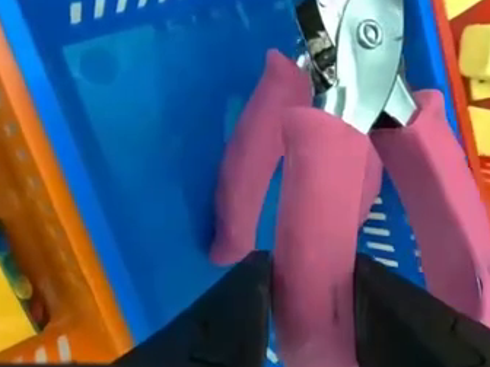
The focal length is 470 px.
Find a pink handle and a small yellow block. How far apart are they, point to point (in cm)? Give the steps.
Pink handle: pixel (419, 147), depth ≈ 13.6 cm
Small yellow block: pixel (489, 120), depth ≈ 22.3 cm
Difference across the image ≈ 6.6 cm
Depth difference = 22.3 − 13.6 = 8.7 cm
Distance = √(difference across the image² + depth difference²) = √(6.6² + 8.7²) = 10.9 cm
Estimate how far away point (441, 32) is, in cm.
15.3
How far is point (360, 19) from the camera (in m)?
0.104
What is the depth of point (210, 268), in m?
0.186
